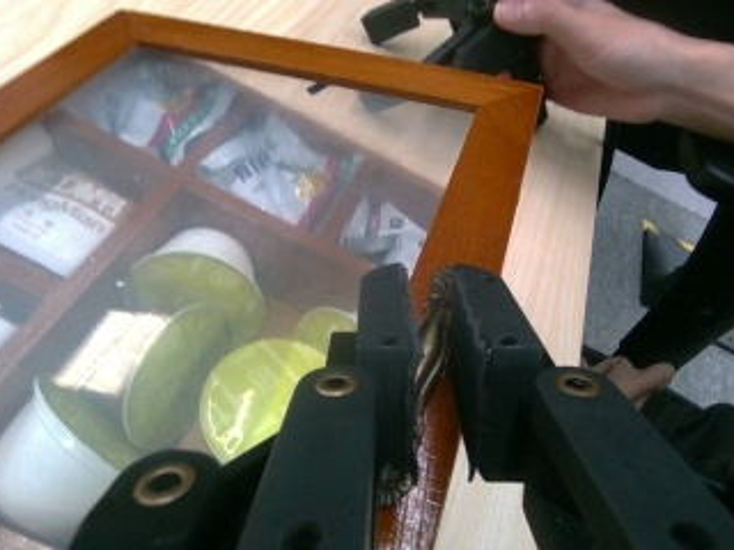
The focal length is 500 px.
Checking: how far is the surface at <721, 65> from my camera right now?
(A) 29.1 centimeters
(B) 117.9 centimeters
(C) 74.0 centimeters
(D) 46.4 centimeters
A
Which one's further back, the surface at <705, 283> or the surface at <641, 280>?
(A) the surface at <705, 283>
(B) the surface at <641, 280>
B
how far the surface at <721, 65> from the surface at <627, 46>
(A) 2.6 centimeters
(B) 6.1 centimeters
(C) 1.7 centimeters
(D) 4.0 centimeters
B
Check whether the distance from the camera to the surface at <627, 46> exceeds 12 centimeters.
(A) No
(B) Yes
B
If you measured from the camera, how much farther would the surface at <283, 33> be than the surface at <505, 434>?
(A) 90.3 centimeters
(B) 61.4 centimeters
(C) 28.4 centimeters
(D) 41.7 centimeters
C
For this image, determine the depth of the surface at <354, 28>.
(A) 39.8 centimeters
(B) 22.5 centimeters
A
